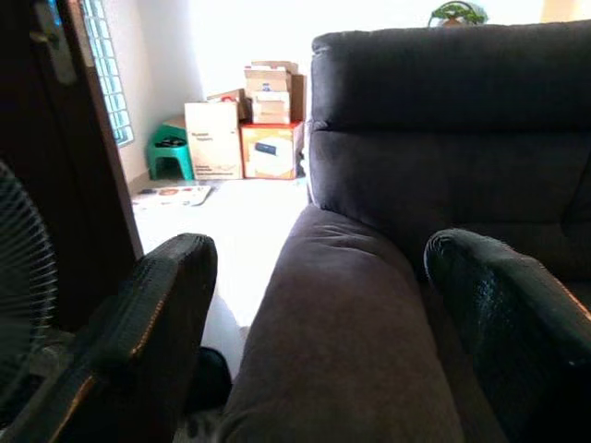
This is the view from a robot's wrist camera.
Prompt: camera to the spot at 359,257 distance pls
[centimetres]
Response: 65.3 cm, roughly.

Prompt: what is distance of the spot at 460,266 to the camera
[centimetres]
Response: Estimated at 8.6 cm.

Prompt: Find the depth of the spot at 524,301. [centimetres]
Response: 6.4 cm from the camera.

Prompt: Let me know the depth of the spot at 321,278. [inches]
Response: Maybe 22.3 in.

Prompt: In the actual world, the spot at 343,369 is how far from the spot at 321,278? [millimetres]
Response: Around 178 mm, point to point.

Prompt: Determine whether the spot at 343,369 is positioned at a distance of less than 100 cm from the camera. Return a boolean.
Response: True

